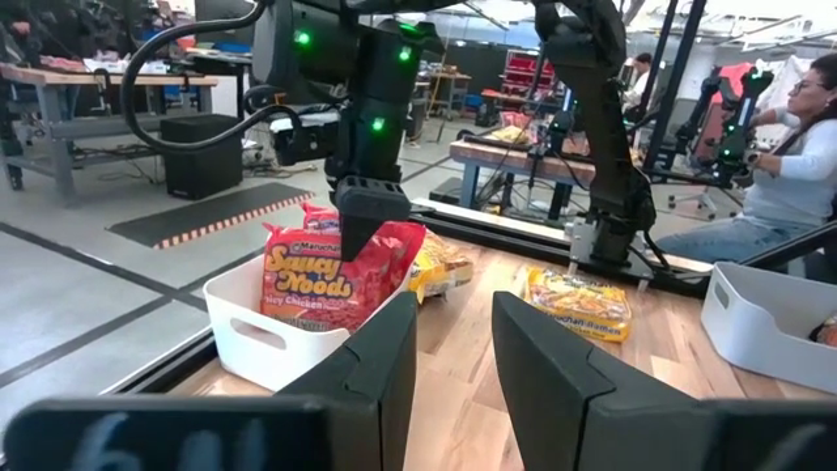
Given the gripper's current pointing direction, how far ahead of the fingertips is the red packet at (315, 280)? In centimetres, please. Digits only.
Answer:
28.1
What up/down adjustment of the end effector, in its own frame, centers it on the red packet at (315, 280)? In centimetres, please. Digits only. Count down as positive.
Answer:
12.5
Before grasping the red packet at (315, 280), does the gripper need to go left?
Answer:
yes
